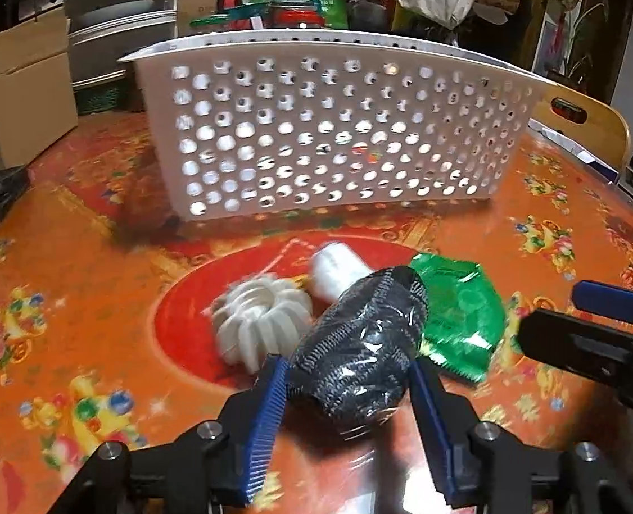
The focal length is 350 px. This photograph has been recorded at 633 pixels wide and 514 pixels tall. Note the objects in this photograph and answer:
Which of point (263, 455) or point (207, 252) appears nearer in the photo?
point (263, 455)

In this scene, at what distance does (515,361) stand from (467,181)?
14.9 centimetres

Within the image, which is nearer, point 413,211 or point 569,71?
point 413,211

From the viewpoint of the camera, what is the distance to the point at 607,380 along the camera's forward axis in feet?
0.247

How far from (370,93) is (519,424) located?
0.193 meters

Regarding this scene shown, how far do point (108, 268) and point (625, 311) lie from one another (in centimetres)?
31.9

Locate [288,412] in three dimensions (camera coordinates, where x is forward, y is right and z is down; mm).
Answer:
(138, -13, 66)

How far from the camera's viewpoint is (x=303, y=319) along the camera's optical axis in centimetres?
14.6

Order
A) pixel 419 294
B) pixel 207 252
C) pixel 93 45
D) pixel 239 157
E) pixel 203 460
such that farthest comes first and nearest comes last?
pixel 93 45 > pixel 207 252 > pixel 239 157 > pixel 419 294 > pixel 203 460

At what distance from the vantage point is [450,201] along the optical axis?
279 millimetres

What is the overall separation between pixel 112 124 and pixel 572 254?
2.010 ft

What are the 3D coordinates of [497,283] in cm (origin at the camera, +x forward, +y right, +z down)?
(20.3, 11.7, 1.7)

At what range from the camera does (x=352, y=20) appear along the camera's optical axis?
1.043 m

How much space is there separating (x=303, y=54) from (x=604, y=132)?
2.563ft

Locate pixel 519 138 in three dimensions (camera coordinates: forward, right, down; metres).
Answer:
(0.228, 0.157, -0.097)

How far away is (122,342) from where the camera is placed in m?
0.160

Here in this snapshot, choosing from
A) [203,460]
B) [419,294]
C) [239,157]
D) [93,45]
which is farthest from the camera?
[93,45]

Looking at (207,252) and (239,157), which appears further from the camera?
(207,252)

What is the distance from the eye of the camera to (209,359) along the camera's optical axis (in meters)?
0.157

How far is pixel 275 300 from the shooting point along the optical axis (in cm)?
15.1

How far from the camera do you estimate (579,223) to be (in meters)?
0.274

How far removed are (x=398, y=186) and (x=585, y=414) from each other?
0.193m

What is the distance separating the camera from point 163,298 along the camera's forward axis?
0.185 m
